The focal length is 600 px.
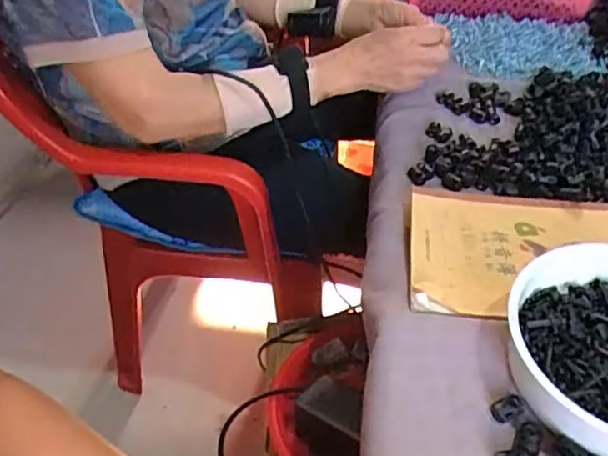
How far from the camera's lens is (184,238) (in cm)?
82.4

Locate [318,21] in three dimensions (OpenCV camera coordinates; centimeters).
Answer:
(1.9, -26.8, 77.7)

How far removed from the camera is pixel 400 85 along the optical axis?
680mm

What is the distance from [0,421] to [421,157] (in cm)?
44.3

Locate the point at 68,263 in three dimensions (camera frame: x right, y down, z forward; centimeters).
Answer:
(-51.4, 7.6, 136.0)

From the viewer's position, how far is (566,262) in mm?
441

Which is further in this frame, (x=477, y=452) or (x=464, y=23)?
(x=464, y=23)

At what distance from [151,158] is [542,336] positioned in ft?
1.50

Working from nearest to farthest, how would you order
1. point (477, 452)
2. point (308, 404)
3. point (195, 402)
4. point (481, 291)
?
point (477, 452) < point (481, 291) < point (308, 404) < point (195, 402)

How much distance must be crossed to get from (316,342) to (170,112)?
308 mm

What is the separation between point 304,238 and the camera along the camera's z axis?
30.71 inches

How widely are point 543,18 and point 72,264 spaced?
106.7cm

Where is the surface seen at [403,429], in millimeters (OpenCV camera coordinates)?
(63, 128, 383)

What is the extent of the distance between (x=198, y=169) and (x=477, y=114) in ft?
1.04

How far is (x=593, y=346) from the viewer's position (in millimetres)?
400

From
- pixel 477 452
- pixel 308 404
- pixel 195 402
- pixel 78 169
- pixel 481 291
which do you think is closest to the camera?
pixel 477 452

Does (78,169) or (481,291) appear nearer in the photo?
(481,291)

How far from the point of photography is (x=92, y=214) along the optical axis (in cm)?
83.3

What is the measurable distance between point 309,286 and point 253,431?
32.6 centimetres

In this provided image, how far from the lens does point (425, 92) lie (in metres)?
0.70

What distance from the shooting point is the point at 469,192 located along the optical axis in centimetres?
56.8

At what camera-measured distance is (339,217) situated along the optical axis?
77.8 centimetres

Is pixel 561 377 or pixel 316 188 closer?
pixel 561 377
